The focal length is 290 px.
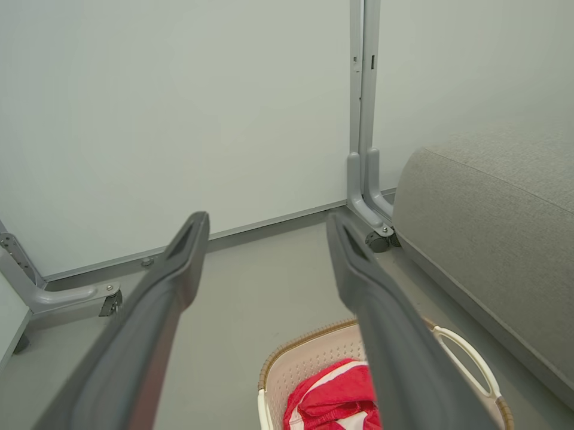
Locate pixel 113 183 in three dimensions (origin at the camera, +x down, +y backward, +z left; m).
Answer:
(-0.081, -0.702, 0.438)

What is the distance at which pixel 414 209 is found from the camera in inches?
26.48

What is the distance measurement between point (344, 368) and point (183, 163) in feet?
1.92

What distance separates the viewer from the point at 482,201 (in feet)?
1.69

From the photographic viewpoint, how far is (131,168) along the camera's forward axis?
702 mm

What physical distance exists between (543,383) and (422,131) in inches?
27.67

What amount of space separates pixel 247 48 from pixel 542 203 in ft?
2.08

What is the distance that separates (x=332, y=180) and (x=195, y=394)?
66.6cm

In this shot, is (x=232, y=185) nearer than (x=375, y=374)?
No

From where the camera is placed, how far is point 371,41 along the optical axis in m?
0.76

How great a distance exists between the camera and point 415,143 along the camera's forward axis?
963mm

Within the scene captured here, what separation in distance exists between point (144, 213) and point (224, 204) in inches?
8.61

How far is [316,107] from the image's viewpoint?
79.7cm

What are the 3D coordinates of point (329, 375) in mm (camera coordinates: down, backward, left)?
(266, -501, -69)

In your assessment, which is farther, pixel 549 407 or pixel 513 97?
pixel 513 97

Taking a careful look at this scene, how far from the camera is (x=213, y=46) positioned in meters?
0.64

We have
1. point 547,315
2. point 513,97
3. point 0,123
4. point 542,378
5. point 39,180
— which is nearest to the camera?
point 547,315

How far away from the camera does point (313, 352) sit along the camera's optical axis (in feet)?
1.62

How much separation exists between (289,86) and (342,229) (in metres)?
0.72

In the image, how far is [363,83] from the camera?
2.663ft

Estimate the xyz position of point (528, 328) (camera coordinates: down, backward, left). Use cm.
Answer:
(17.4, -47.3, -36.8)

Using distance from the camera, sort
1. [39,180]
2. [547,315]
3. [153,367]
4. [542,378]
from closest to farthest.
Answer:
[153,367]
[547,315]
[542,378]
[39,180]

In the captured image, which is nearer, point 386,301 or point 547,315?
point 386,301
